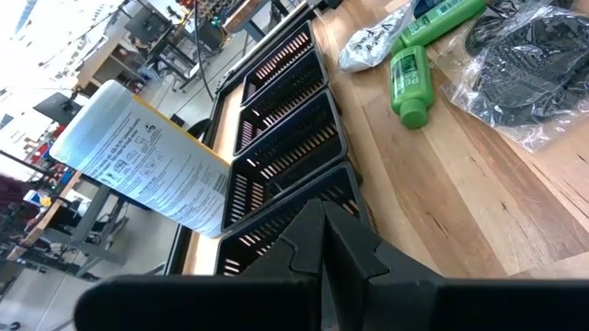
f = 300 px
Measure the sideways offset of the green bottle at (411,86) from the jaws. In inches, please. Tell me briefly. From here, 3.8 inches to the right.
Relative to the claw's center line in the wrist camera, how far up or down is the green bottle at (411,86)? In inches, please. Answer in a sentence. Nudge it 1.3 inches up.
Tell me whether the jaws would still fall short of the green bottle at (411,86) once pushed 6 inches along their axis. yes
